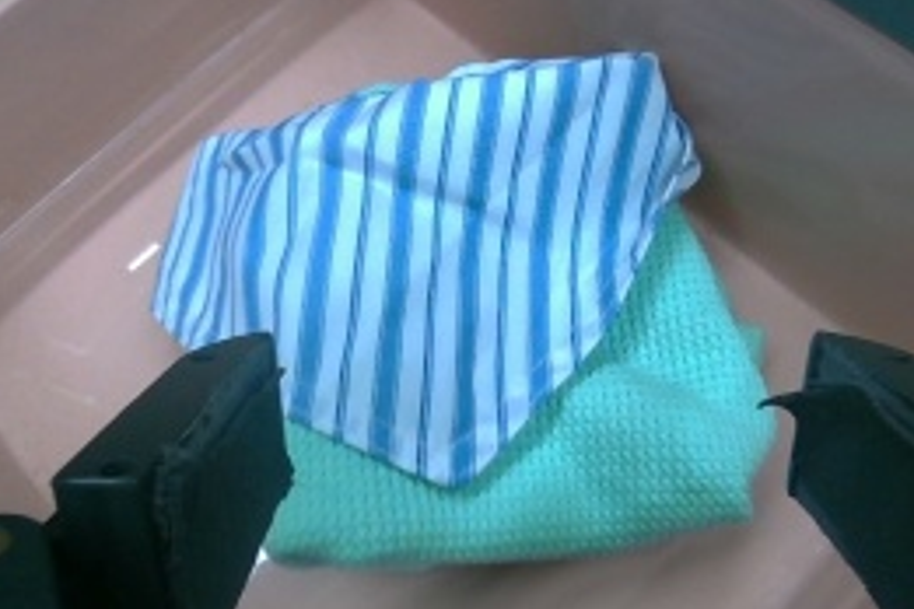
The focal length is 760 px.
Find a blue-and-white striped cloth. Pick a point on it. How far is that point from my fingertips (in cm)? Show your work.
Where the fingertips would meet: at (554, 405), depth ~ 11.2 cm
Blue-and-white striped cloth: at (411, 229), depth ~ 16.1 cm
Ahead = object depth - fingertip depth = 16.1 - 11.2 = 4.9 cm
Right of the fingertips ~ -2.6 cm
Down from the fingertips ~ -3.7 cm
Distance = sqrt(ahead**2 + right**2 + down**2) = sqrt(4.9**2 + (-2.6)**2 + (-3.7)**2) = 6.7 cm
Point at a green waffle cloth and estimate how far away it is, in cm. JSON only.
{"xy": [625, 470], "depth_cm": 15.1}
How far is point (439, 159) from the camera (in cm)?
16.3
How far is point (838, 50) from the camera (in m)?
0.136
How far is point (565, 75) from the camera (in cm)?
16.5
